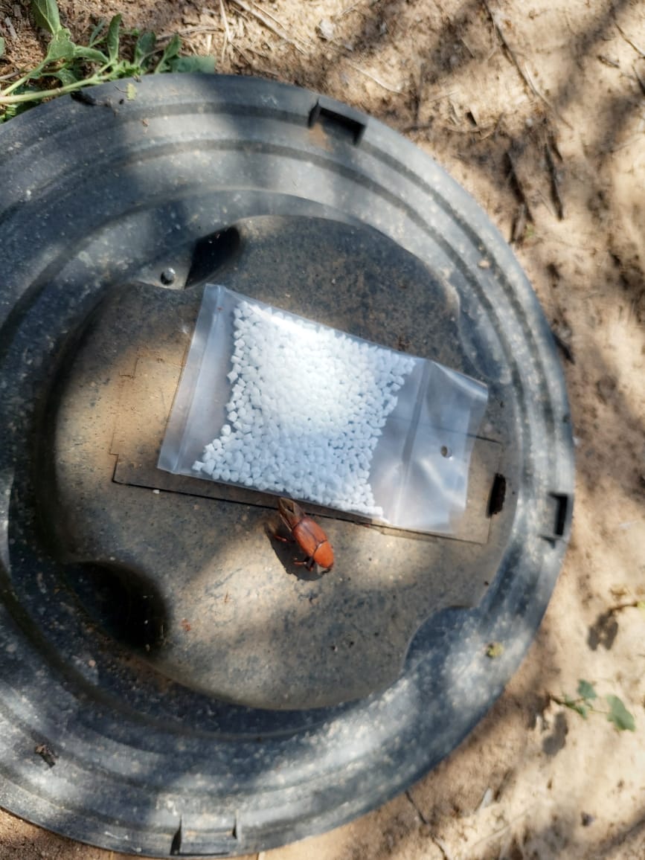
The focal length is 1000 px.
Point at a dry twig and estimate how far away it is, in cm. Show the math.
Position in the image: (555, 182)
Edge pixels: (546, 143), (562, 219)
Size in the image = sqrt((562 - 546)**2 + (219 - 143)**2) = 78 px
Physical size ~ 4.0 cm
Depth = focal length * physical size / size in the image = 1000 * 4.0 / 78 = 51.3 cm
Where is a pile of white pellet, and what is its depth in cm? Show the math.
Position in the image: (303, 411)
Edge pixels: (292, 316), (313, 501)
Size in the image = sqrt((313 - 292)**2 + (501 - 316)**2) = 186 px
Physical size ~ 7.0 cm
Depth = focal length * physical size / size in the image = 1000 * 7.0 / 186 = 37.6 cm
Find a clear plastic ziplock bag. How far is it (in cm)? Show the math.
Position in the image: (321, 417)
Edge pixels: (184, 373), (468, 463)
Size in the image = sqrt((468 - 184)**2 + (463 - 373)**2) = 298 px
Physical size ~ 11.4 cm
Depth = focal length * physical size / size in the image = 1000 * 11.4 / 298 = 38.3 cm
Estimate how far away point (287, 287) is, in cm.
38.8
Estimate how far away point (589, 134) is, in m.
0.527
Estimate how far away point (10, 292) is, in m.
0.368
